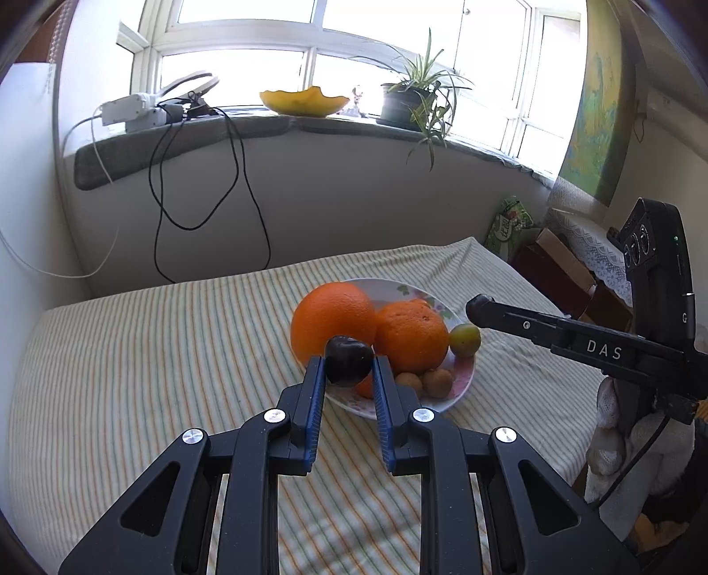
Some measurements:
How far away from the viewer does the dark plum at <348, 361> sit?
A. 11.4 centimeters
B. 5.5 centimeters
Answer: A
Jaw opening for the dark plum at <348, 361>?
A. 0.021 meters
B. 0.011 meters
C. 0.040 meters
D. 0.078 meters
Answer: A
